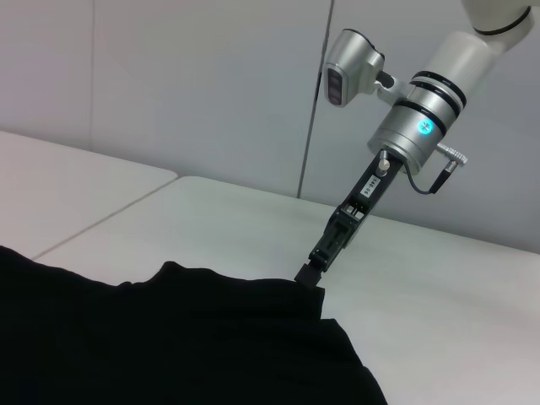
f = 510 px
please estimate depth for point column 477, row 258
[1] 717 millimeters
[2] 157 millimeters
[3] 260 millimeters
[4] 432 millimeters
[1] 717 millimeters
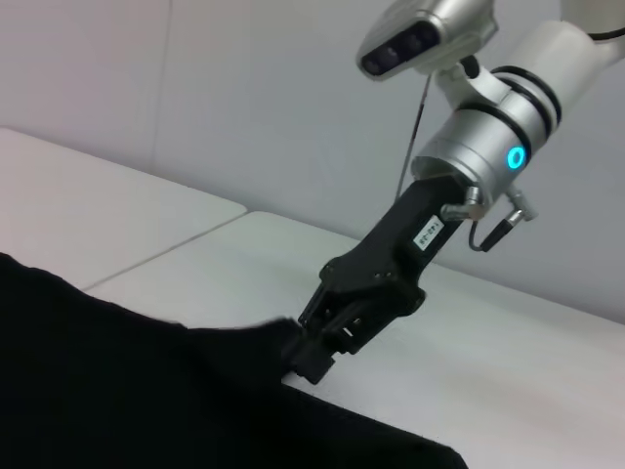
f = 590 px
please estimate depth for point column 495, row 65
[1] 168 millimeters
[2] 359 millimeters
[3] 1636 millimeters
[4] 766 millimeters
[4] 766 millimeters
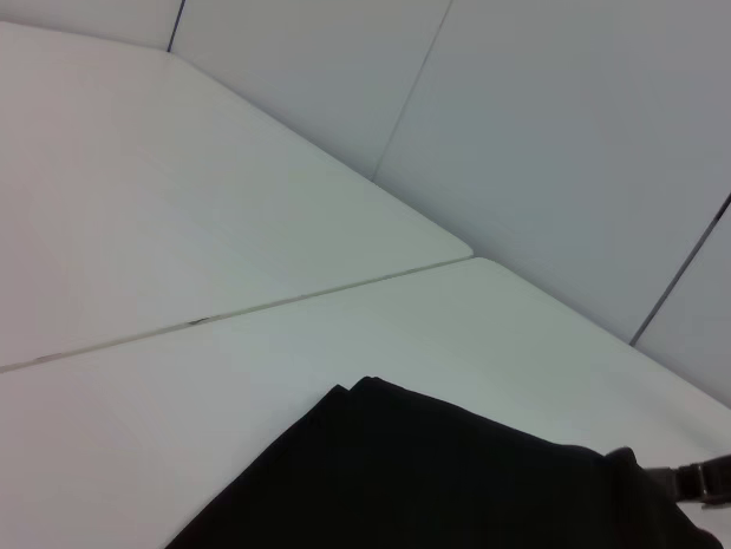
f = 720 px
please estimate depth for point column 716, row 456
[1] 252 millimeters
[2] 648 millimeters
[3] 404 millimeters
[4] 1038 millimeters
[2] 648 millimeters
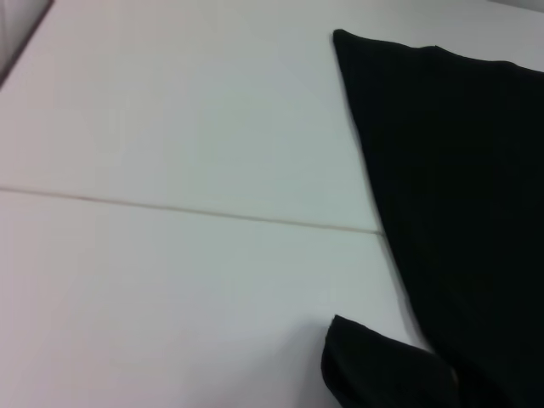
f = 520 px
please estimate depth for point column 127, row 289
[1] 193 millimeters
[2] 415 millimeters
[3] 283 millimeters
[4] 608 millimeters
[3] 283 millimeters
